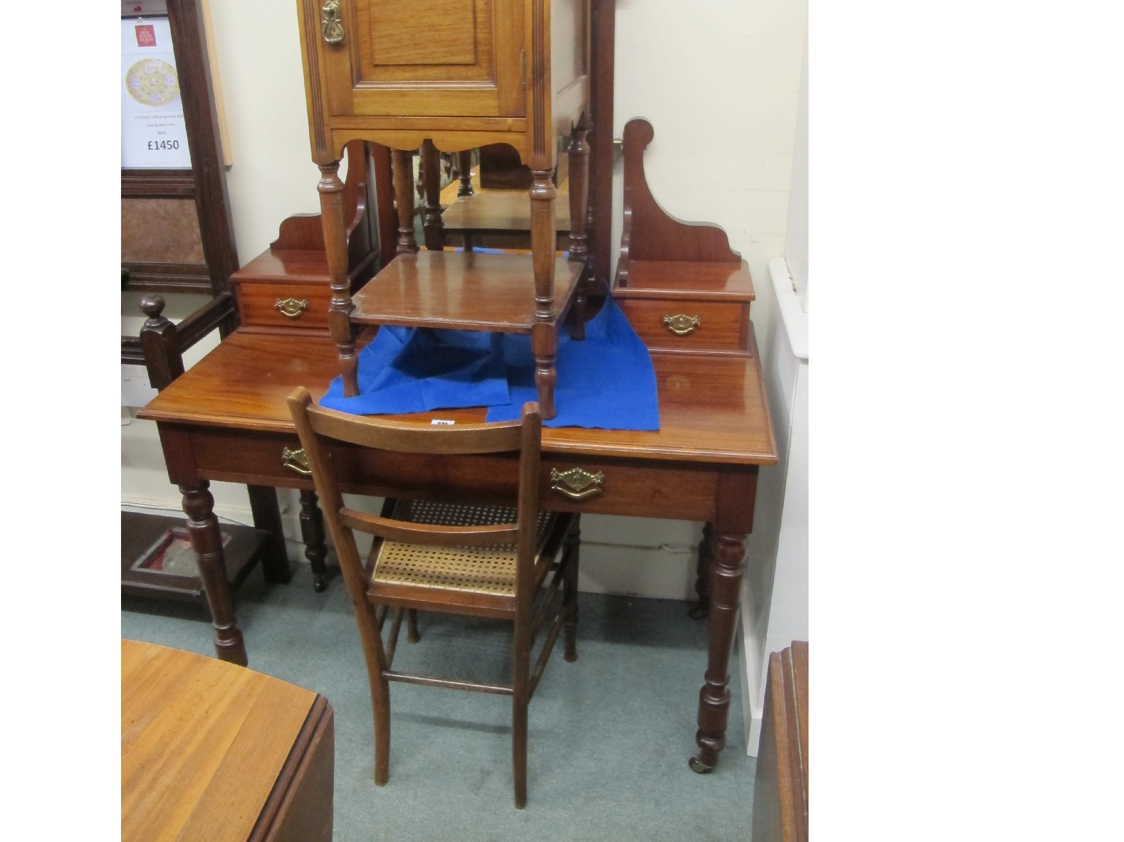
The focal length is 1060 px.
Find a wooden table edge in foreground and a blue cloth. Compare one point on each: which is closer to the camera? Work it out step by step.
Wooden table edge in foreground: at (618, 462), depth: about 168.1 cm
Blue cloth: at (508, 376), depth: about 185.5 cm
Compare the depths: 168.1 < 185.5
Answer: wooden table edge in foreground
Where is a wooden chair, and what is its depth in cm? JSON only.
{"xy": [445, 558], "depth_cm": 187.5}
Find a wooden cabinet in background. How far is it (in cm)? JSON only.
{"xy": [449, 82], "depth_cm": 154.1}
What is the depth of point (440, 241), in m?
2.01
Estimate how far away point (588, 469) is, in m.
1.70
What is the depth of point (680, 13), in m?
1.87
